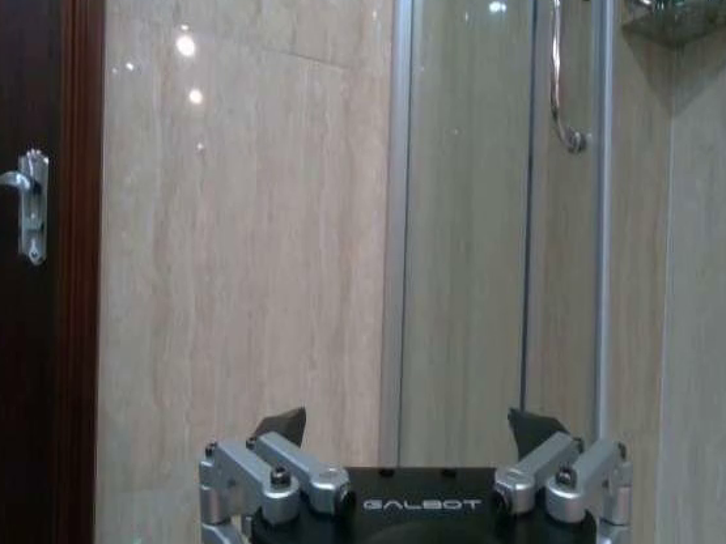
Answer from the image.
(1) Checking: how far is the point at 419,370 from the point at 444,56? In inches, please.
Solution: roughly 18.2 in
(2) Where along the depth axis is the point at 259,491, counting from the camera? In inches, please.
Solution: roughly 5.4 in
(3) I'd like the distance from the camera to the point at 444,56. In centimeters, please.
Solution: roughly 82.3 cm
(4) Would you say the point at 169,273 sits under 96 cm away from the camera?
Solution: yes
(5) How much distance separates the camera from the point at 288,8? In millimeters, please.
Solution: roughly 805 mm
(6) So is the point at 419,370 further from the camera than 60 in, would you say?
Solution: no
